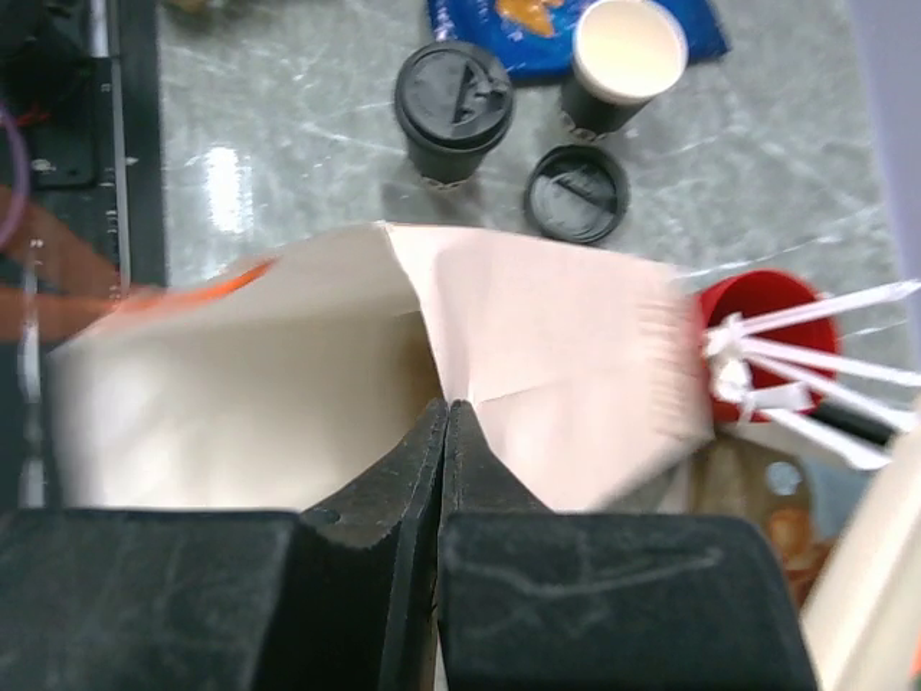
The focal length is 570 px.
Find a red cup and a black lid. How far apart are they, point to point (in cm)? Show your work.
Red cup: at (753, 294), depth ≈ 41.2 cm
Black lid: at (577, 193), depth ≈ 52.5 cm
Difference across the image ≈ 14.9 cm
Depth difference = 52.5 - 41.2 = 11.3 cm
Distance = sqrt(difference across the image^2 + depth difference^2) = sqrt(14.9^2 + 11.3^2) = 18.7 cm
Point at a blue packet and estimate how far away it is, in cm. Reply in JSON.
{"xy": [533, 43], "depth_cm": 53.1}
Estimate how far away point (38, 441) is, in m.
0.44
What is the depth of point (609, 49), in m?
0.44
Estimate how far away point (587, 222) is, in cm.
52.5
